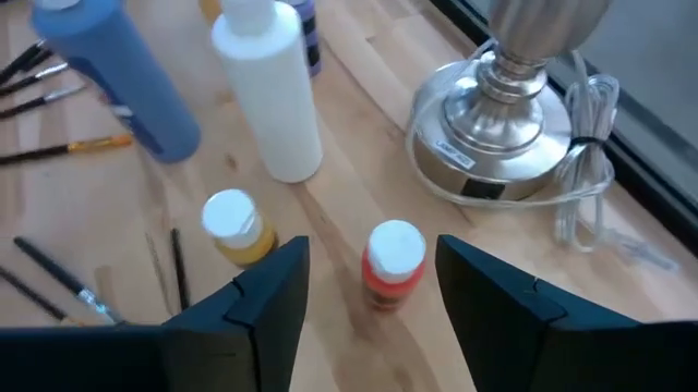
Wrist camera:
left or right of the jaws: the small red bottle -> Right
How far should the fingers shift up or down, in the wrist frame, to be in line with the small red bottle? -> Down: 3cm
